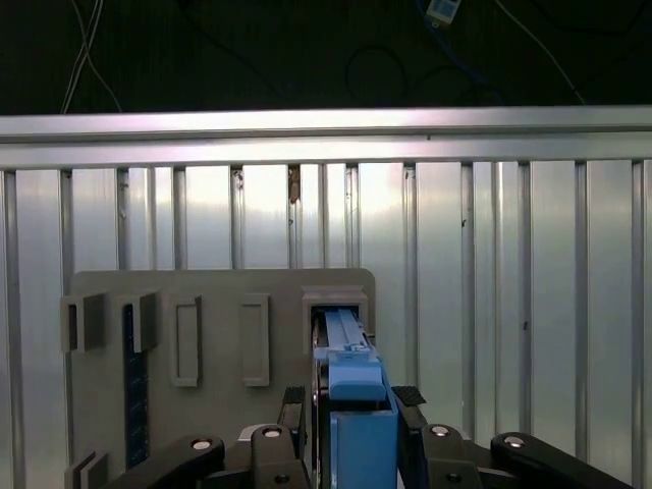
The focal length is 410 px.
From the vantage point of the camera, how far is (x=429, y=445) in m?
0.10

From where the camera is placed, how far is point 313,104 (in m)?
1.08

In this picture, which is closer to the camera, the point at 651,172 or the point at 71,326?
the point at 71,326

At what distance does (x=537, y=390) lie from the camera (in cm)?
28.1

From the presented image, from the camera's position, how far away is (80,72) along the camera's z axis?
109.5 centimetres

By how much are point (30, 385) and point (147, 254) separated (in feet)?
0.41

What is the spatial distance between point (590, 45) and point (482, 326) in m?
1.17

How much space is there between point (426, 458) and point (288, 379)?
18.4 centimetres

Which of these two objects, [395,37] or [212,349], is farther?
[395,37]

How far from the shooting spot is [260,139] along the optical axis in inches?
11.10

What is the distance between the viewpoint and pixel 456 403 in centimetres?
28.2

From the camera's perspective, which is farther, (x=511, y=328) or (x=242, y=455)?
(x=511, y=328)

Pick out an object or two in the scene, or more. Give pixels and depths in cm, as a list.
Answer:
- fixture plate [215, 341]: 27.3 cm

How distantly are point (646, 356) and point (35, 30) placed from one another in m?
1.47

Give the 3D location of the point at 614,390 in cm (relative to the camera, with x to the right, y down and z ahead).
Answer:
(20.5, 10.0, 28.1)

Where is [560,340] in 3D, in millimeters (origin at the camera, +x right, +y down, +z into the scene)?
(167, 64, 281)

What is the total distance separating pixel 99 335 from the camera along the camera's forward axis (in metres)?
0.27

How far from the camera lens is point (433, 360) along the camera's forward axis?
0.28 m
